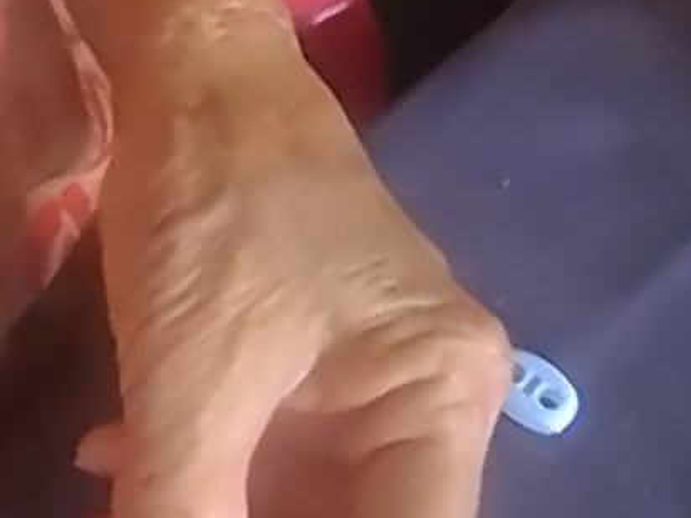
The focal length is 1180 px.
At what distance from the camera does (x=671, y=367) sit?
0.909 feet

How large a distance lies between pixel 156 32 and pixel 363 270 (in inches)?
2.24

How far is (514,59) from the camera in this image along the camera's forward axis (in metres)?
0.319

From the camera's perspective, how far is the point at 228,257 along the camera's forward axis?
0.192 meters

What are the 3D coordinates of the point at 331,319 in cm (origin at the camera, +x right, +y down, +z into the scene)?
(-0.2, 1.0, 19.8)

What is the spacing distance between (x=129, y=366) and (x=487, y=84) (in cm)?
15.8

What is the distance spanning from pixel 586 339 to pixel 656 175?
5.3cm

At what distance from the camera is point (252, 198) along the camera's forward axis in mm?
195

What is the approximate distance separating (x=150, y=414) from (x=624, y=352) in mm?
134

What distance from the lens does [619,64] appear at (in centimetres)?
32.2

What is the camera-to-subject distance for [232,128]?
199mm

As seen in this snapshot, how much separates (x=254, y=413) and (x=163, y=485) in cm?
1.9

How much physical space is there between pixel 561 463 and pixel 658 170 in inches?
3.39

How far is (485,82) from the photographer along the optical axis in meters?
0.315

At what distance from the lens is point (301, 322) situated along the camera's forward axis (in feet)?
0.648

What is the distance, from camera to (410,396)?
7.82 inches

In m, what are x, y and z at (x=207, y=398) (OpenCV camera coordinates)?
(-0.022, 0.022, 0.184)

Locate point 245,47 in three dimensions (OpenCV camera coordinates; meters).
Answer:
(-0.018, -0.037, 0.211)
